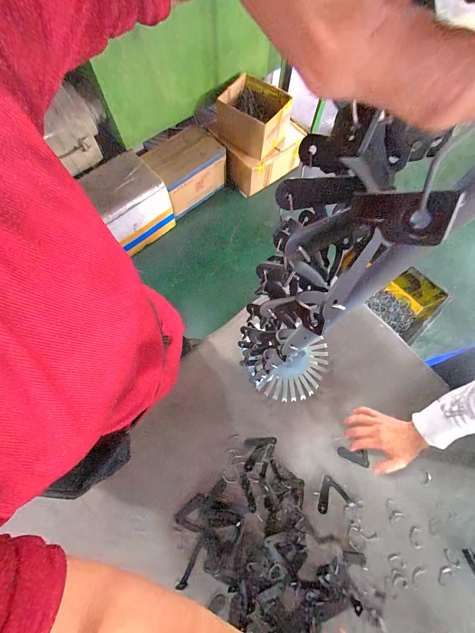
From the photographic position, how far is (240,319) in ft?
2.427

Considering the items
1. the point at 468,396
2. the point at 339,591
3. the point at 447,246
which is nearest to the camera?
the point at 468,396

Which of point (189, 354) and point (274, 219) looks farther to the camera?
point (274, 219)

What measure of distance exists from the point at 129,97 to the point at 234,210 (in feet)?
2.265

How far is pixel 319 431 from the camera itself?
636 millimetres

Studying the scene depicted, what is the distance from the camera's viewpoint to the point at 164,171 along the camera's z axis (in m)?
1.350

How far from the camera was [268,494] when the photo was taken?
0.582m

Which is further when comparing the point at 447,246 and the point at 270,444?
the point at 447,246

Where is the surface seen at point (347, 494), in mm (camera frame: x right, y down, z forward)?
(247, 399, 599)

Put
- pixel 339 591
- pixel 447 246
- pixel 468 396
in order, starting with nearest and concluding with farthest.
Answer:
pixel 468 396 < pixel 339 591 < pixel 447 246

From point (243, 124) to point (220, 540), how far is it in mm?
1616

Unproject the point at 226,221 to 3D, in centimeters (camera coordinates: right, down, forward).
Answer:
(-6.3, -55.9, 156.6)

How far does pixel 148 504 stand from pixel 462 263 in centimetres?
191.0

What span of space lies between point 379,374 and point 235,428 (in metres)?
0.396

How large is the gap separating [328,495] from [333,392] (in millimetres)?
225

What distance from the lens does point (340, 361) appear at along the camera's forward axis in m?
0.693

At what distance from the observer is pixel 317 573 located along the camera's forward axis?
0.544 m

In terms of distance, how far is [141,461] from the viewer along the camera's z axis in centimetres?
59.6

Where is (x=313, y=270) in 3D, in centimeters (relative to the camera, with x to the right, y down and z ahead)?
(7.0, -4.3, 24.6)

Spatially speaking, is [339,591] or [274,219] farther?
[274,219]

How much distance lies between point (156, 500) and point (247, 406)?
281 millimetres

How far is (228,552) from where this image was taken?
1.815 feet

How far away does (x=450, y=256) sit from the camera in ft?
4.975
